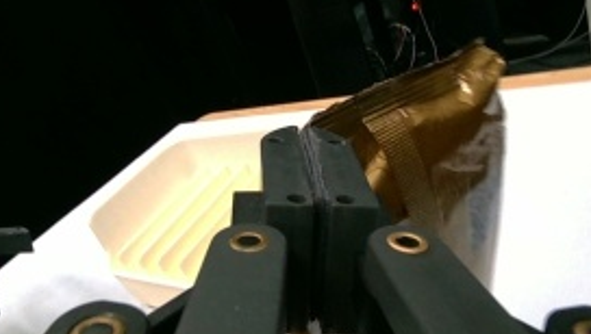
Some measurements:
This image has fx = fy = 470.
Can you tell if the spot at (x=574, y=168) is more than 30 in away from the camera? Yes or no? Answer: No
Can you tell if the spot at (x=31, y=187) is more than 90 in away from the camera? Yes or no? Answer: No
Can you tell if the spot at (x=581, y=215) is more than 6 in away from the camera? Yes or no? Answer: Yes
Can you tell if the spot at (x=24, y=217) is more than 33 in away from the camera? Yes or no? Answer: Yes
